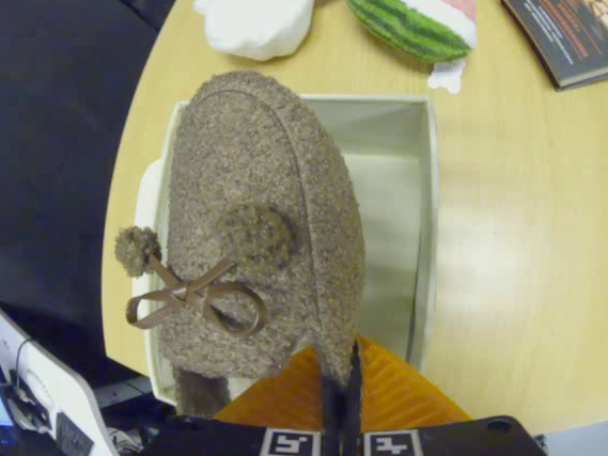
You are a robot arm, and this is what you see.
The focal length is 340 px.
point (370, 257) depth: 33.5 cm
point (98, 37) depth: 61.7 cm
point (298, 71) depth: 39.3 cm
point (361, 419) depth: 8.3 cm
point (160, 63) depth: 47.5 cm
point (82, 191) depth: 82.6 cm
